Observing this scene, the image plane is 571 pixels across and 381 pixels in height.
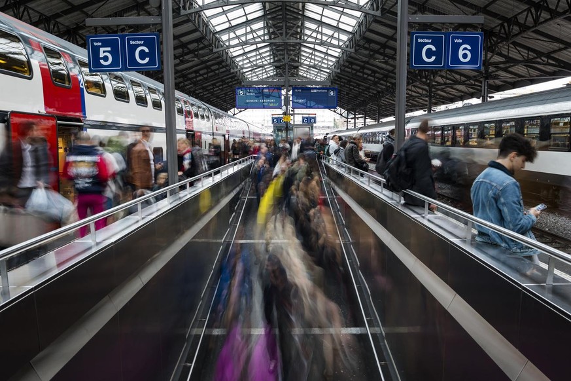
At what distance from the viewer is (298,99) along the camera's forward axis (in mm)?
30094

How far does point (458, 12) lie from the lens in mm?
19219

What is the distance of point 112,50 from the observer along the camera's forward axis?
27.2ft

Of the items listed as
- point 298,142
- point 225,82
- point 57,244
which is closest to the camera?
point 57,244

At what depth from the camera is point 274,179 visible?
830 cm

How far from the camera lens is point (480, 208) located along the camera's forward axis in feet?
11.6

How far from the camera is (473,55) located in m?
8.70

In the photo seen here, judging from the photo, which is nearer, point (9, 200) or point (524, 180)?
point (9, 200)

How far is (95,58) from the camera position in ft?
27.6

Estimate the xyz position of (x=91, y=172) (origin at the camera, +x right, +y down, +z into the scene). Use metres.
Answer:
(-2.42, -0.22, 5.68)

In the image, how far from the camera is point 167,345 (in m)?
5.67

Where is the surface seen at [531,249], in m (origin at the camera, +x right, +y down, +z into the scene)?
(1.73, 0.42, 3.20)

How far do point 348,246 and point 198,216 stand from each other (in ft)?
14.2

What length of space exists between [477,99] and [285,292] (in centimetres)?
4204

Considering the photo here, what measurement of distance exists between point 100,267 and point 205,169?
6.45m

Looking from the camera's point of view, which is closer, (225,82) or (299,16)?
(299,16)

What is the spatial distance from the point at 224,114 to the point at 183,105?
35.6 ft

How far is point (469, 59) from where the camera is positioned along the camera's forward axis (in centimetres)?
872

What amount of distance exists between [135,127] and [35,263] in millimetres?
9451

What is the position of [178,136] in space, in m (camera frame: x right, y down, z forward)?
(-3.80, -1.92, 16.27)

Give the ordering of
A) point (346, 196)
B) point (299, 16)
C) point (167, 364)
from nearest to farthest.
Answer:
point (167, 364) < point (346, 196) < point (299, 16)

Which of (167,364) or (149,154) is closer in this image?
(167,364)

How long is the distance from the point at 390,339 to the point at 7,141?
605 cm
